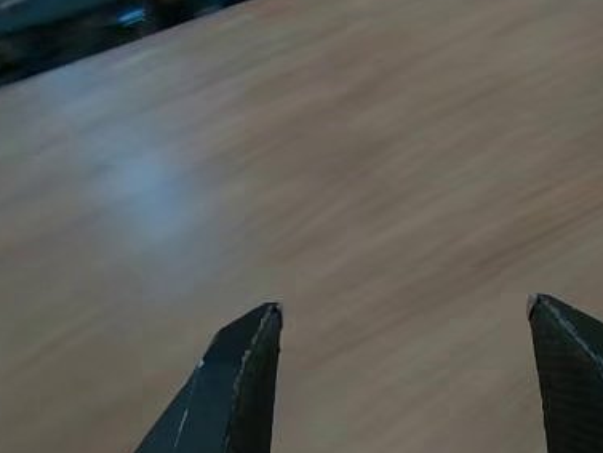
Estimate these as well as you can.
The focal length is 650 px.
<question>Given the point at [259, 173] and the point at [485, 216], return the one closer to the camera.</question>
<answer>the point at [485, 216]</answer>
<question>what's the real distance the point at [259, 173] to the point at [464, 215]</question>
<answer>0.131 meters</answer>
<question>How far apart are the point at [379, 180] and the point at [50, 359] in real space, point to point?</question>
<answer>0.195 meters</answer>
